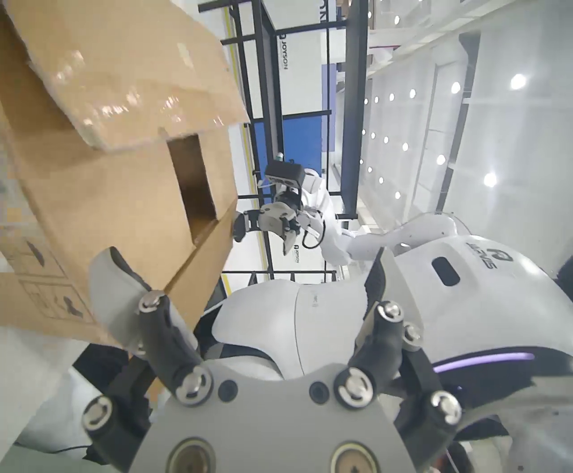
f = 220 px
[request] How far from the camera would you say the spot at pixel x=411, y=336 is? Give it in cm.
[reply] 7.6 centimetres.
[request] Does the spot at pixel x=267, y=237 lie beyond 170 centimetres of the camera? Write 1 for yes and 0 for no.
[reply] 1
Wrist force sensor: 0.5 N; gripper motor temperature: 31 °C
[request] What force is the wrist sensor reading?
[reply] 0.5 N
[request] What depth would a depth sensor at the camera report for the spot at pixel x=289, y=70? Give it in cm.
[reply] 249.5 centimetres.
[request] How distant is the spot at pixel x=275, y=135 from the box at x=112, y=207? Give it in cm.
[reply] 97.7 centimetres.
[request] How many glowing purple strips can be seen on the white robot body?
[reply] One
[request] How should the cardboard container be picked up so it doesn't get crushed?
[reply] Support it from both sides, squeezing gently
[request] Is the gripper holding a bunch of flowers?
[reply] No, there are no flowers in the gripper.
